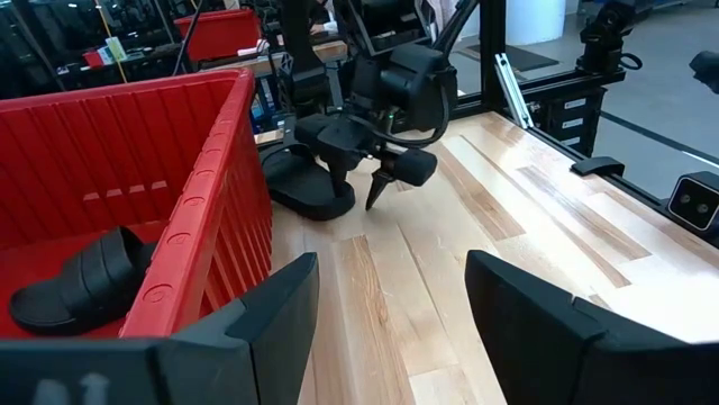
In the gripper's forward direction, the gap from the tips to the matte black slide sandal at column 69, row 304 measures 0.220 metres.
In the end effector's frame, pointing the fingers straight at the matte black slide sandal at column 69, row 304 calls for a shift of 0.316 metres left and 0.168 metres down.
